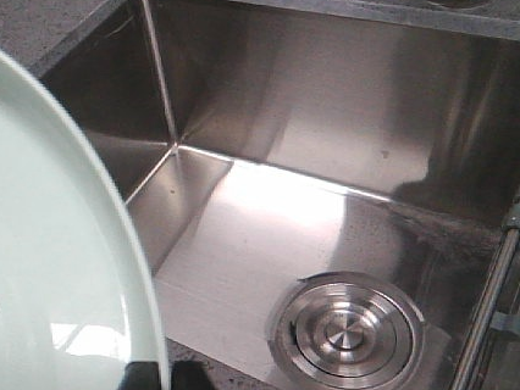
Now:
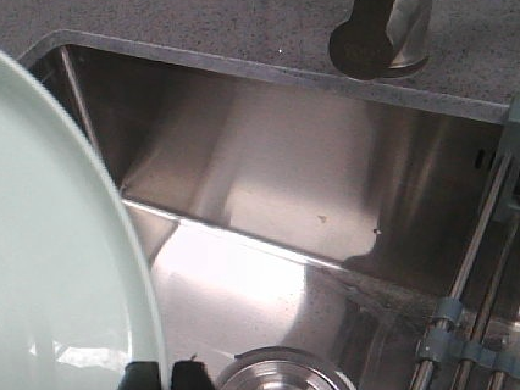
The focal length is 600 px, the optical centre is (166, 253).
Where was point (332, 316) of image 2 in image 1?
[391, 244]
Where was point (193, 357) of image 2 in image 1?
[261, 281]
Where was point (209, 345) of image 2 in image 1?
[275, 271]
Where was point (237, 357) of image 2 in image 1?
[302, 281]
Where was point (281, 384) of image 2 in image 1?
[345, 303]
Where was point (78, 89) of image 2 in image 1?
[154, 34]
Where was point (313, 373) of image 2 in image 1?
[375, 294]
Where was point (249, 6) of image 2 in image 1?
out of view
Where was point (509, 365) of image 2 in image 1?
out of view
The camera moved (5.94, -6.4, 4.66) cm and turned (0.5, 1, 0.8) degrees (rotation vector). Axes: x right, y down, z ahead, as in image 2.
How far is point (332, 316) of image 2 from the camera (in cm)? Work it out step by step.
Match in image 1: (391, 244)
Lens distortion: small
Corrected for the turn = (391, 244) rotated by (-0.5, -1, -0.8) degrees = (379, 246)
Disparity in y = 246 − 316 = -70 px
Pixels from centre = 246 − 253 = -7 px
Depth = (focal length × move down − pixels from centre × move ahead) ÷ disparity = (600 × (-6.4) − (-7) × 4.66) ÷ (-70) = (-3840 − (-32.62)) ÷ (-70) = -3807.38 ÷ (-70) = 54.4 cm
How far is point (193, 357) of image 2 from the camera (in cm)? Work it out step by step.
Match in image 1: (261, 281)
Lens distortion: small
Corrected for the turn = (261, 281) rotated by (-0.5, -1, -0.8) degrees = (251, 285)
Disparity in y = 285 − 357 = -72 px
Pixels from centre = 285 − 253 = 32 px
Depth = (focal length × move down − pixels from centre × move ahead) ÷ disparity = (600 × (-6.4) − 32 × 4.66) ÷ (-72) = (-3840 − 149.12) ÷ (-72) = -3989.12 ÷ (-72) = 55.4 cm
